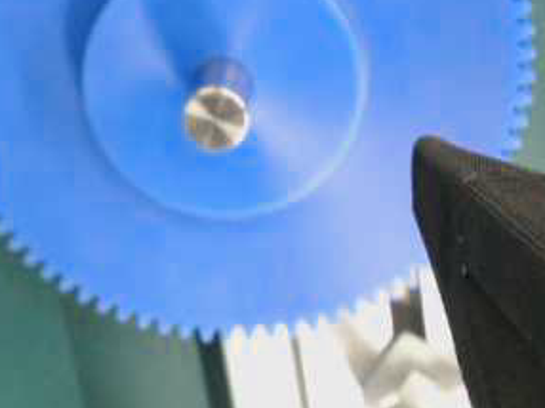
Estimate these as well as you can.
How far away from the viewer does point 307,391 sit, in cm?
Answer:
Close to 30.6 cm.
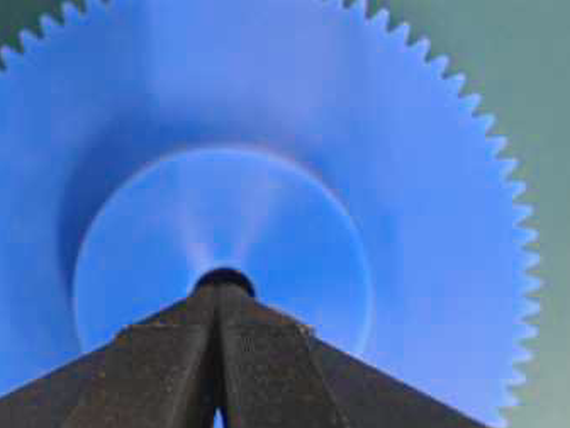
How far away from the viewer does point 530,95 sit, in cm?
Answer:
Close to 22.6 cm.
